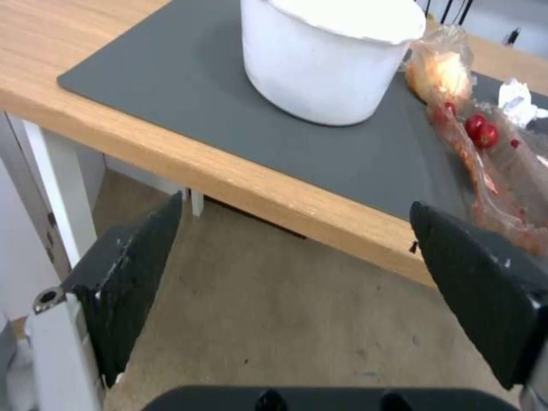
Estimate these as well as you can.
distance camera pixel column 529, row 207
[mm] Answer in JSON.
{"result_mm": 297}
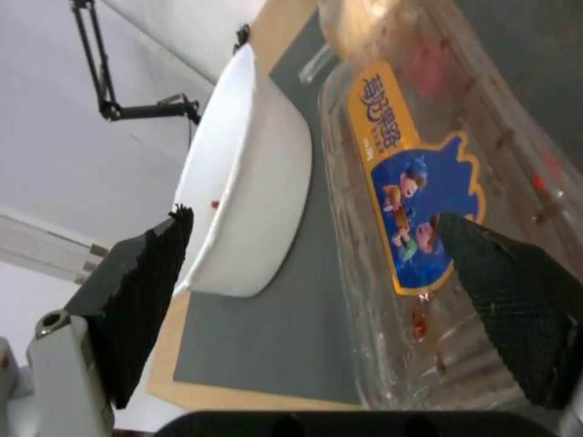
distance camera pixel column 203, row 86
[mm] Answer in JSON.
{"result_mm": 962}
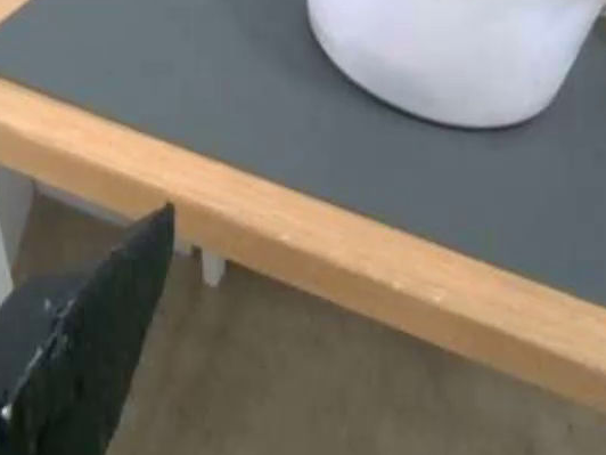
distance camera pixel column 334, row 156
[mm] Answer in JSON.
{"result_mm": 314}
